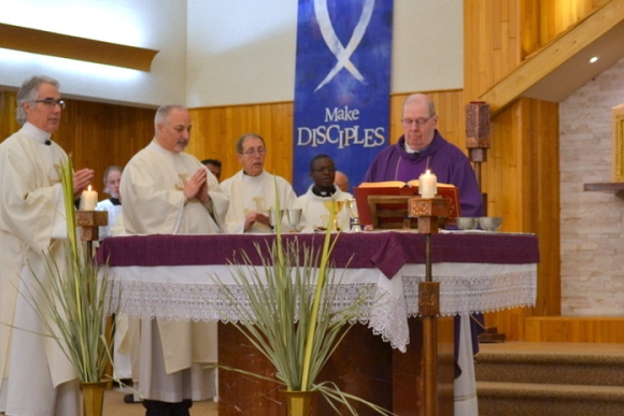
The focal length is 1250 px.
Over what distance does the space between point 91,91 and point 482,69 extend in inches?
162

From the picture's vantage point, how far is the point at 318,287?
16.5 ft

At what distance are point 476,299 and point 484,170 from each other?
4.65 metres

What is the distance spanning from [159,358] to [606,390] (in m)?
2.72

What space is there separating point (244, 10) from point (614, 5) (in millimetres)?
4786

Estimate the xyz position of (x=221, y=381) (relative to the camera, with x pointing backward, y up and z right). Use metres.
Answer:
(-6.05, -0.84, -0.44)

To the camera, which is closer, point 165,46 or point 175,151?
point 175,151

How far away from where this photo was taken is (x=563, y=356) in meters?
8.07

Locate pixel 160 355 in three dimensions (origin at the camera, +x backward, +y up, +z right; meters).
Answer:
(-6.96, -0.82, -0.84)

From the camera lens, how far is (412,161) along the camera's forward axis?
6.82 m

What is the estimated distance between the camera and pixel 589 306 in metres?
10.3

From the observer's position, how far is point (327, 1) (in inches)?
488

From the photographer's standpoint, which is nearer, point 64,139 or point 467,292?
point 467,292

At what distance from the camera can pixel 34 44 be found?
11.4 metres

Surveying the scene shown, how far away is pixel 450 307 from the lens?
5.41 metres

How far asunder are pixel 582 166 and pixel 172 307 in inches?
221

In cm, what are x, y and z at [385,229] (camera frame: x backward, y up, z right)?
(-553, -10, 33)

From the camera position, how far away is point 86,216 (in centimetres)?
585

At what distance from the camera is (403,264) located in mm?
5159

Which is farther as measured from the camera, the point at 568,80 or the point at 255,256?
the point at 568,80

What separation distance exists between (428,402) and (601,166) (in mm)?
5791

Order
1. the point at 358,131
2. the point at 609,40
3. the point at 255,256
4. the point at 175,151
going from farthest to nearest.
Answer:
the point at 358,131, the point at 609,40, the point at 175,151, the point at 255,256

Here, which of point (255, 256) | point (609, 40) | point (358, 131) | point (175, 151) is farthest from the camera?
point (358, 131)
